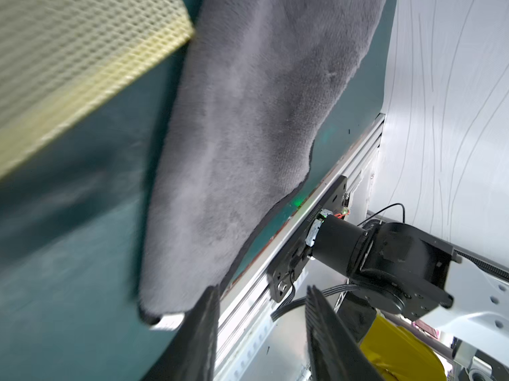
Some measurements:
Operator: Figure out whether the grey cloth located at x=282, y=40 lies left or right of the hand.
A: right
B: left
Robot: A
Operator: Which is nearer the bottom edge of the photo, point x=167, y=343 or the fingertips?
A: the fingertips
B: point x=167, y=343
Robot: B
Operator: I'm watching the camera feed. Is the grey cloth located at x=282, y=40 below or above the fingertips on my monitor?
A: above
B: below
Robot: A
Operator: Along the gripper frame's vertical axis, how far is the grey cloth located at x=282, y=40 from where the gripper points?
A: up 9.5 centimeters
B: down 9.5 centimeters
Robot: A
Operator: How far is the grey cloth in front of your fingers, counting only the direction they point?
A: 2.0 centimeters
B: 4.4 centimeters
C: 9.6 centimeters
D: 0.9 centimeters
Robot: C
